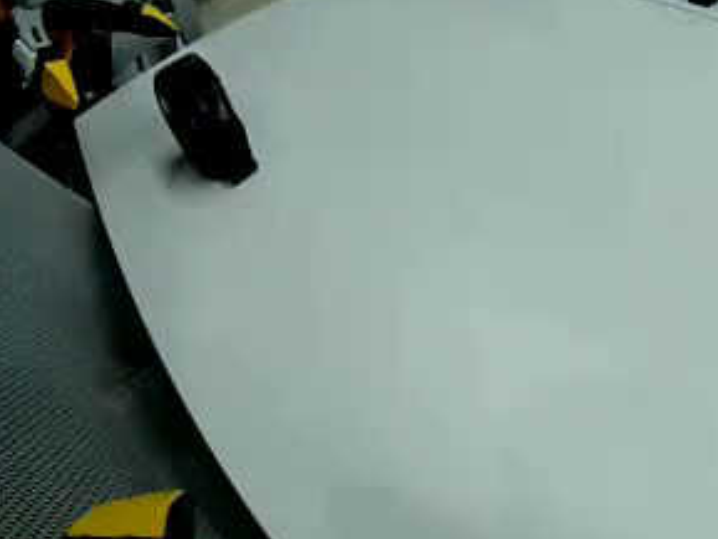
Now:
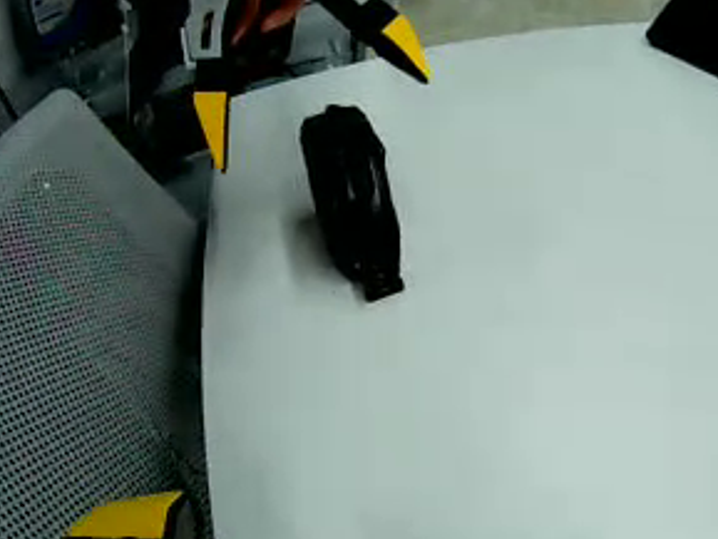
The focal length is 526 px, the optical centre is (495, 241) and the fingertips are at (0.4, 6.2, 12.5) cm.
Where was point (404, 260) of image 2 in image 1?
[253, 149]
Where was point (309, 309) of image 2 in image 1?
[188, 203]
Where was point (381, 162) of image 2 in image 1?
[219, 84]
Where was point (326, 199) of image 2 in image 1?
[182, 120]
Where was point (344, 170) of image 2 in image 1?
[192, 92]
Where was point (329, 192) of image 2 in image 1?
[183, 113]
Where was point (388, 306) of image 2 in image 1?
[249, 180]
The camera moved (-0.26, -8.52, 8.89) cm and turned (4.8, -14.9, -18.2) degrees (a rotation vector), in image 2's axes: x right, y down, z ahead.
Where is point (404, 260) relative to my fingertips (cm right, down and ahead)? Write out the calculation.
Same point in image 1: (253, 149)
Lens distortion: too large to triangulate
Depth by eye ~ 31.9 cm
Right of the camera = (x - centre x) * depth / focal length = (404 - 495) * 31.9 / 526 = -5.5 cm
Down from the camera = (y - centre y) * depth / focal length = (260 - 241) * 31.9 / 526 = 1.2 cm
From the fingertips = (right, down, depth) - fingertips = (-5.5, 1.2, 31.9) - (0.4, 6.2, 12.5) = (-5.9, -5.0, 19.4) cm
Between the fingers? no
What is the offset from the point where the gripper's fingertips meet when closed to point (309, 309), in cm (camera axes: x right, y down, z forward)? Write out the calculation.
Same point in image 1: (188, 203)
Lens distortion: too large to triangulate
Depth by eye ~ 28.9 cm
Right of the camera ~ -10.7 cm
Down from the camera ~ 3.9 cm
From the fingertips = (right, down, depth) - fingertips = (-10.7, 3.9, 28.9) - (0.4, 6.2, 12.5) = (-11.1, -2.3, 16.4) cm
Between the fingers? no
